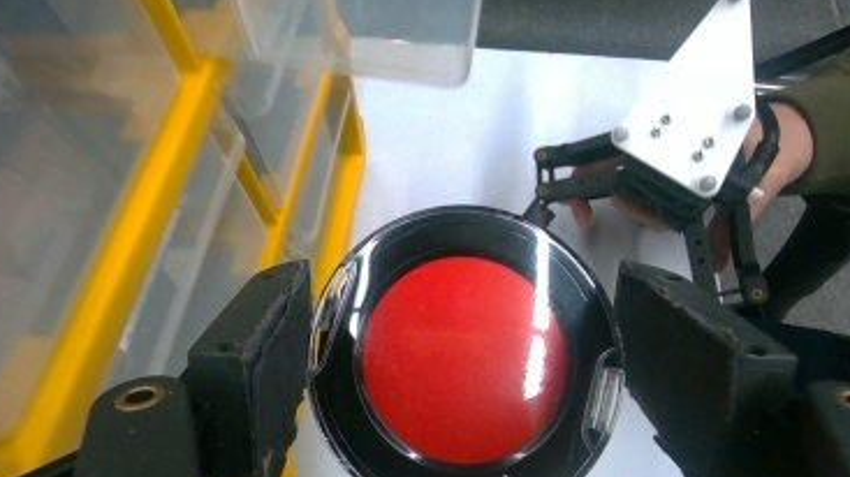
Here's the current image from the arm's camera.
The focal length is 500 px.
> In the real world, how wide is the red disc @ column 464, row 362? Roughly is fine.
34 mm
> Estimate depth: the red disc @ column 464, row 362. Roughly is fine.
84 mm
